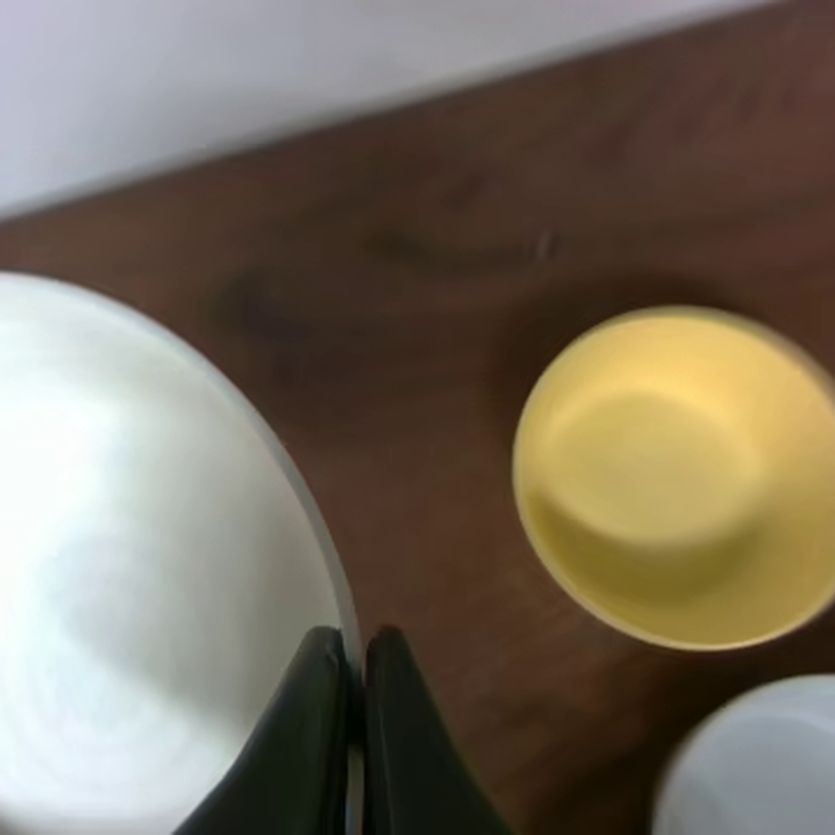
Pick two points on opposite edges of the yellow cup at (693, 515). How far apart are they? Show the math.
True size: about 12.1 cm
Edge pixels: (693, 309), (693, 648)
Size in pixels = 648 - 309 = 339 px
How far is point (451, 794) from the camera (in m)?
0.062
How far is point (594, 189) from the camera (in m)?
0.347
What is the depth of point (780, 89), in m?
0.353
